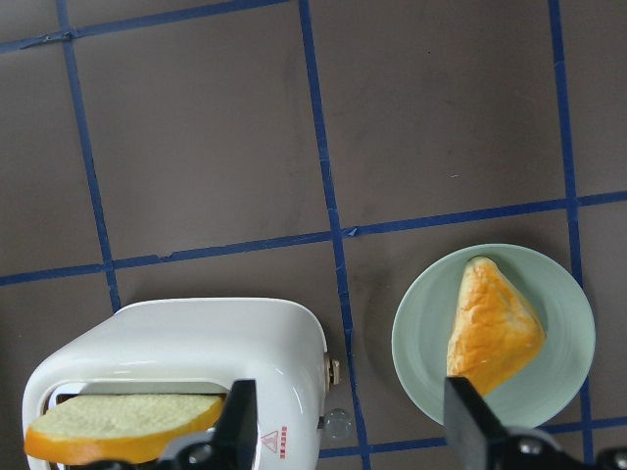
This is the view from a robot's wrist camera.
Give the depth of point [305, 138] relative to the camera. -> Approximately 46.1 centimetres.
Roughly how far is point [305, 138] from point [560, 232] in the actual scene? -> Roughly 27.7 centimetres in a straight line.
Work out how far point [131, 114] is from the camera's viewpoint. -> About 46.6 centimetres from the camera.
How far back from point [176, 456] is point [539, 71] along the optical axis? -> Looks like 33.4 centimetres.
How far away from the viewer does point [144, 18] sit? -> Roughly 45.3 centimetres.
